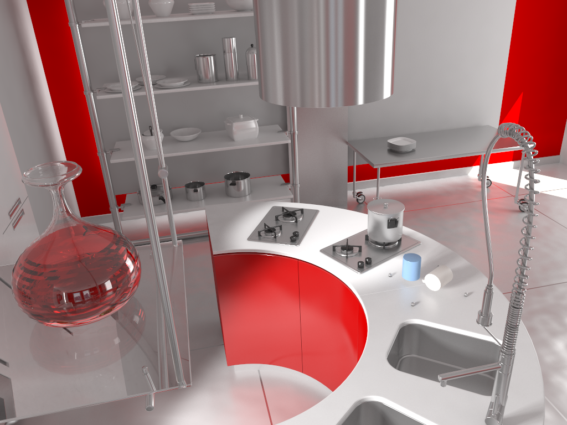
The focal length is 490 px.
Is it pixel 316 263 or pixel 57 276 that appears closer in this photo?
pixel 57 276

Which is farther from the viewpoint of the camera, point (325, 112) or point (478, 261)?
point (325, 112)

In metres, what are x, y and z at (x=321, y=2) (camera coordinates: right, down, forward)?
(0.15, -0.82, 1.91)

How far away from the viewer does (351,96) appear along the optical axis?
6.82ft

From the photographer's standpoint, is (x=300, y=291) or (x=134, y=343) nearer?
(x=134, y=343)

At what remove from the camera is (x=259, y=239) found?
2.66m

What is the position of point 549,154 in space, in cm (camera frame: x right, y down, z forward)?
(317, -70, 586)

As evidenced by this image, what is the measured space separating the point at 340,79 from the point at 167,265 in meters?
1.31

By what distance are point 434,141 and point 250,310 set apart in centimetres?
282

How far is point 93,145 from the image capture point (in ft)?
15.4

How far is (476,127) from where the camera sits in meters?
5.07

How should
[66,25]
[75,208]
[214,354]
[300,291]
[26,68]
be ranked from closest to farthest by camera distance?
[300,291]
[214,354]
[26,68]
[66,25]
[75,208]

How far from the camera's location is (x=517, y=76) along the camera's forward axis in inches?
210

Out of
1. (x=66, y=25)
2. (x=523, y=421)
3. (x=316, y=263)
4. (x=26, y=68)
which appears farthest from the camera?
(x=66, y=25)

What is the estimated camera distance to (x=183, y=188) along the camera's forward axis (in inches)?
183

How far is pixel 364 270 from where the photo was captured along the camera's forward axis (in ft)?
7.64

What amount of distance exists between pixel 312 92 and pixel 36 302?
60.5 inches

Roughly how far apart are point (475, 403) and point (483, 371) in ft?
0.92

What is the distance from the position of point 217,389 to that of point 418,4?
3.73m

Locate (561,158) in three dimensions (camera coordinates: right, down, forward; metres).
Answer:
(3.32, -0.65, 5.88)

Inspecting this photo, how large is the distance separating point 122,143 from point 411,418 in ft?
11.6

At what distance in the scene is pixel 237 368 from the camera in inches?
118

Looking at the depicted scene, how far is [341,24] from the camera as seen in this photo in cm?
195
